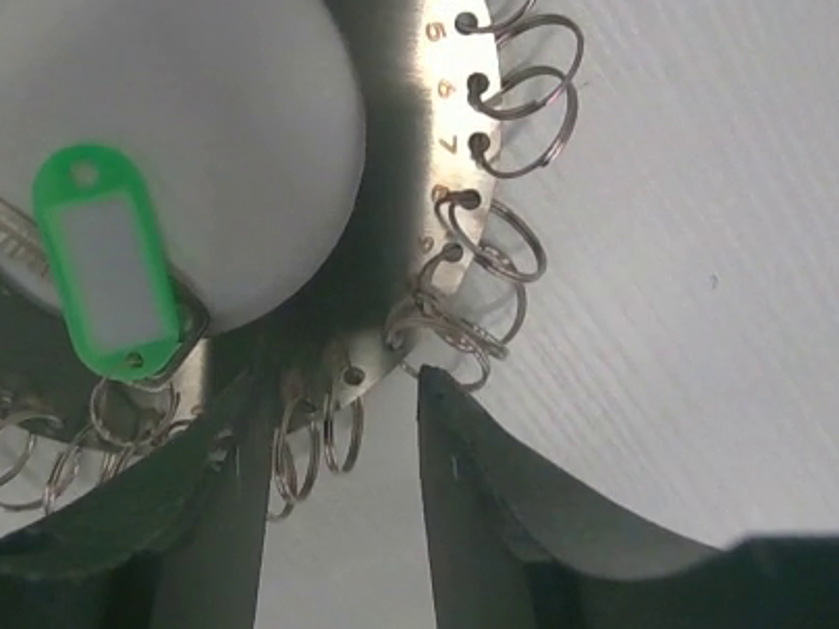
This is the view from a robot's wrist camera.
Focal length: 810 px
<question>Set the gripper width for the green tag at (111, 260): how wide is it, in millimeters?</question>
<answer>It's about 23mm across.</answer>
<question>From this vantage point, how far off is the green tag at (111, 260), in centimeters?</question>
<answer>It's about 16.6cm away.</answer>
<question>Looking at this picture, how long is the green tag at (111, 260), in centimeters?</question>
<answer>Somewhere around 5.0cm.</answer>
